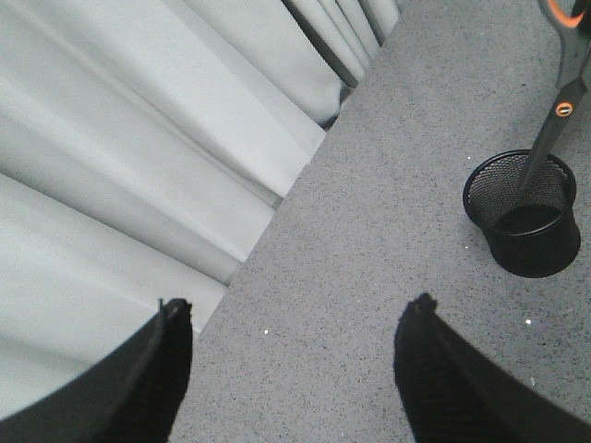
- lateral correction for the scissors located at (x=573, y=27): Right.
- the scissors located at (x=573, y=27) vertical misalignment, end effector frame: Up by 3 in.
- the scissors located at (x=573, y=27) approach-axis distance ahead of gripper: 9 in.
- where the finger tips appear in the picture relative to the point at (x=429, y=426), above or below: Above.
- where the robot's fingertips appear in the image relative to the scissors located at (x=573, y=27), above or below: Below.
